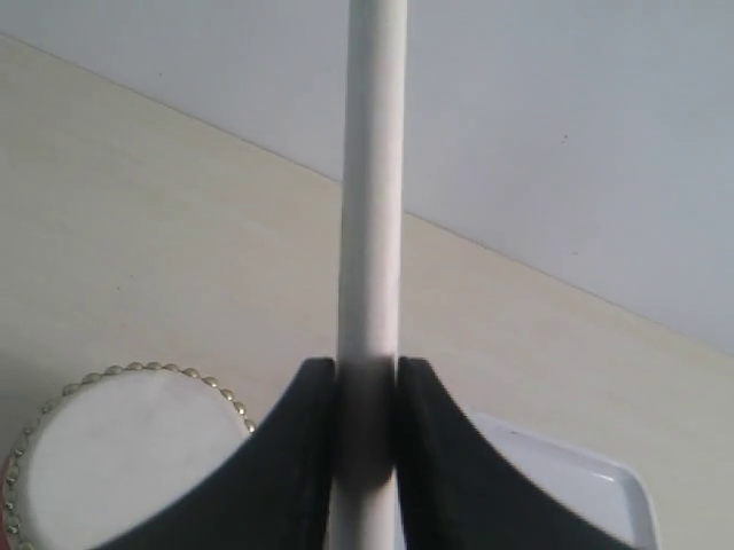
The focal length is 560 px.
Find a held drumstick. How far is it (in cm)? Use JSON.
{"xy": [374, 171], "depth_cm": 11.4}
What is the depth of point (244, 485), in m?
0.07
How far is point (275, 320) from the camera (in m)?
0.51
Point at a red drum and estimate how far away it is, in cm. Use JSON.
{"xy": [127, 440], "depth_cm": 29.4}
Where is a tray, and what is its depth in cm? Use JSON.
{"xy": [578, 481], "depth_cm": 50.4}
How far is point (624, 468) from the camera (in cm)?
53.0
